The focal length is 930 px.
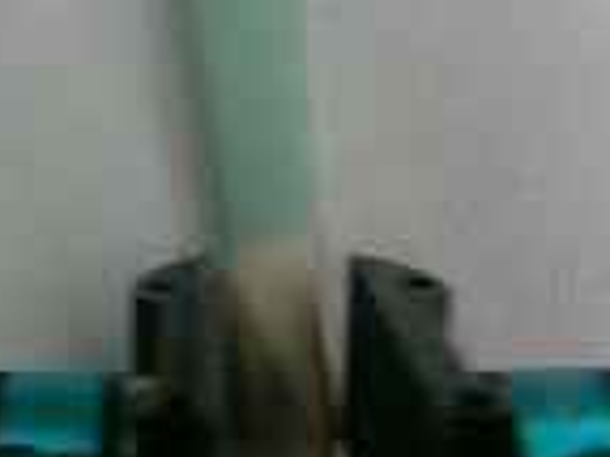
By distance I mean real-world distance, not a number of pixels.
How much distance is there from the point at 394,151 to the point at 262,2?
24mm

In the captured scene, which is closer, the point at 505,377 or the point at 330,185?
the point at 505,377

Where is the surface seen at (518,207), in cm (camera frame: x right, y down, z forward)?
(2.5, -0.2, 11.4)

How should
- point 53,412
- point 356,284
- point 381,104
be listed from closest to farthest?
point 53,412
point 356,284
point 381,104

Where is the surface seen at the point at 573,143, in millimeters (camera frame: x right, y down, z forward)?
(31, -10, 116)

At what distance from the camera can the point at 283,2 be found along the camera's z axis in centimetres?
11.4

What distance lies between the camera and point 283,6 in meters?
0.114

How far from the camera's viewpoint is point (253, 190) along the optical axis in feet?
0.348

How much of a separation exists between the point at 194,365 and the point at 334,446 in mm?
30

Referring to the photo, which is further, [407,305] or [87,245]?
[87,245]

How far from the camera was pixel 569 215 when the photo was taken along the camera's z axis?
115mm

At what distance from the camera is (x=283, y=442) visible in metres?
0.097

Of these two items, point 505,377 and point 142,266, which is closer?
point 505,377

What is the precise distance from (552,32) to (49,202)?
2.52 inches

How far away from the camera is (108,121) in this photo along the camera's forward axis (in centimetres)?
11.2

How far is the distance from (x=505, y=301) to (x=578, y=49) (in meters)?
0.032

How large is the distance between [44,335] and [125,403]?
4.2 cm

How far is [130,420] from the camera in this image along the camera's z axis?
6.8 cm

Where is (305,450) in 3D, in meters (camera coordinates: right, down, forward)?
(0.000, 0.023, 0.097)

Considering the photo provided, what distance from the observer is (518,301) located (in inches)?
4.43

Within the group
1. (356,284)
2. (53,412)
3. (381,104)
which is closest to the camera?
(53,412)

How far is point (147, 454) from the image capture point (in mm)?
67
